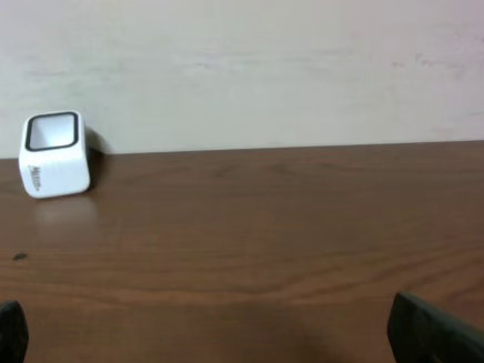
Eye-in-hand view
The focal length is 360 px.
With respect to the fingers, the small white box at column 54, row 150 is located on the left.
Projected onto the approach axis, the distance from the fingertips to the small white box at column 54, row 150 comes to 38.2 centimeters.
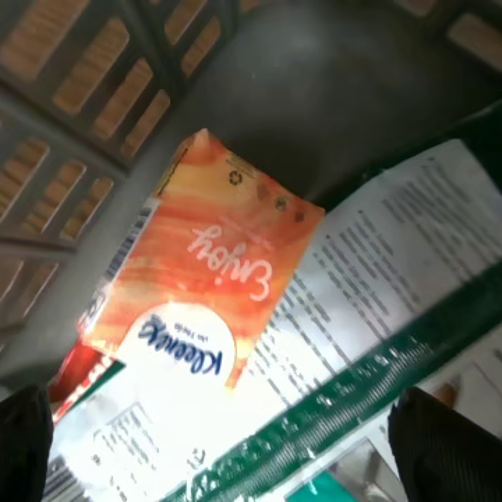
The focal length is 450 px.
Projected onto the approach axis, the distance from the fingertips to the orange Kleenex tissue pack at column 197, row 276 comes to 5.1 centimeters.
